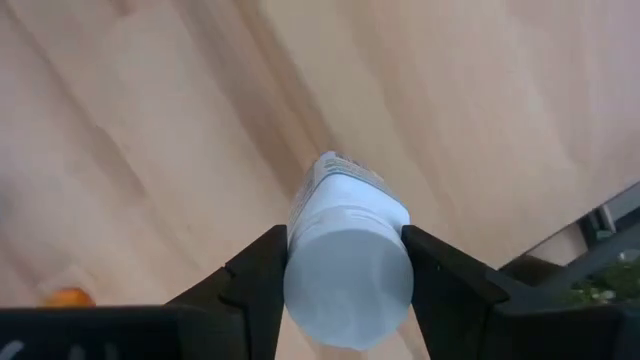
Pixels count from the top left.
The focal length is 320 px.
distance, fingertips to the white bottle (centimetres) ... 2
